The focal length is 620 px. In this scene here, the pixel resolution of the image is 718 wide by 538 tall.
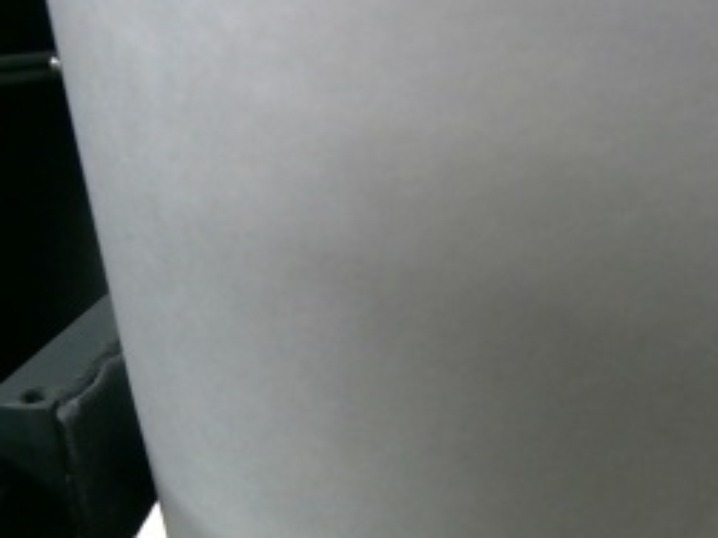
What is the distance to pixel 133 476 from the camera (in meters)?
0.075

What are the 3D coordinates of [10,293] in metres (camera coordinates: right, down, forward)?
(-0.526, 0.037, 0.969)

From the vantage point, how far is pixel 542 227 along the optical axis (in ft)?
0.137

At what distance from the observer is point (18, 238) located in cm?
96.3

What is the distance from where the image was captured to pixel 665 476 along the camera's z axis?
0.050 m

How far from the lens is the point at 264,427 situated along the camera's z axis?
0.053 meters

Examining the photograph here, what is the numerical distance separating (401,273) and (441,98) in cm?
1.2

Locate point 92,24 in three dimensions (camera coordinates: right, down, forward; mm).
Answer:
(-21, -19, 49)

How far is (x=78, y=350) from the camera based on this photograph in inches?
2.88

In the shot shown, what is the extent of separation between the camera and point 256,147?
44mm

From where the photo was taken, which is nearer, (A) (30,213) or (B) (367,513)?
(B) (367,513)

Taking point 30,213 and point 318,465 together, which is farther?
point 30,213

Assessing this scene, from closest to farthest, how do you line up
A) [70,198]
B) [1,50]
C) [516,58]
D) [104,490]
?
[516,58] < [104,490] < [1,50] < [70,198]

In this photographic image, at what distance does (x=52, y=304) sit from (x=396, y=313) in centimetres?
109.1

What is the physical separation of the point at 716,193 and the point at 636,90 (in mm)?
10

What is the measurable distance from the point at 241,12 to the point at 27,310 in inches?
42.45

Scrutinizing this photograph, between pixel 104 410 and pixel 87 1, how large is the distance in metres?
0.042

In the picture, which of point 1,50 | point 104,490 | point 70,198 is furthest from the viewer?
point 70,198

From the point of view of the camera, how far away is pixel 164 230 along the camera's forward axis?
0.168 ft

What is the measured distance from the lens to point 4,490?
0.064 meters

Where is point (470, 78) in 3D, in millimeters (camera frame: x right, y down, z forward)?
(7, -12, 39)

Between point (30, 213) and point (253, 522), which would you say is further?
point (30, 213)
